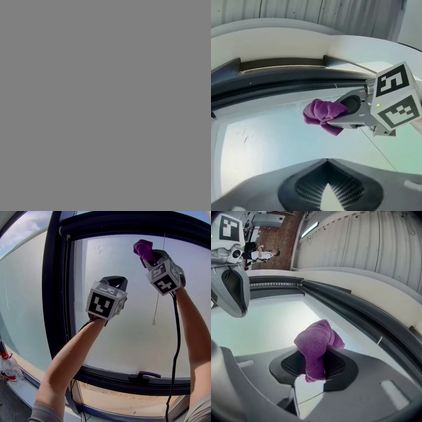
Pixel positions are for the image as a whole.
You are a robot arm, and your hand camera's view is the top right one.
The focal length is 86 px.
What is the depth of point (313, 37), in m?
0.71
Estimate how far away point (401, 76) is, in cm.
9.0
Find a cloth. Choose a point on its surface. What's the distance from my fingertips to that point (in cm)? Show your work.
Where the fingertips would meet: pixel (332, 155), depth ≈ 11.0 cm
Cloth: pixel (322, 114), depth ≈ 19.4 cm
Forward = object depth − fingertip depth = 19.4 − 11.0 = 8.4 cm
Right of the fingertips ≈ -1.8 cm
Down from the fingertips ≈ -5.7 cm
Straight-line distance = √(forward² + right² + down²) = √(8.4² + (-1.8)² + (-5.7)²) = 10.3 cm
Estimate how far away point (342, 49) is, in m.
0.71
